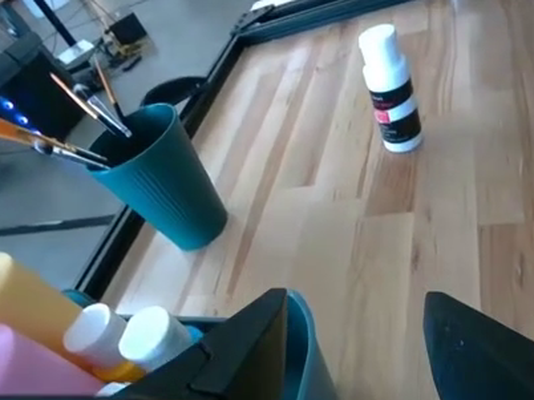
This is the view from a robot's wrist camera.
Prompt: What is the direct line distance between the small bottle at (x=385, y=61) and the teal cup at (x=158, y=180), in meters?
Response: 0.188

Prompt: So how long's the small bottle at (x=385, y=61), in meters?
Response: 0.101

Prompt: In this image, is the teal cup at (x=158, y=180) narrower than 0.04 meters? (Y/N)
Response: N

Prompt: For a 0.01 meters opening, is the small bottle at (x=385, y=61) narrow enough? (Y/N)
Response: N

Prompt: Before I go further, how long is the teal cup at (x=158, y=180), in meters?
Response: 0.103

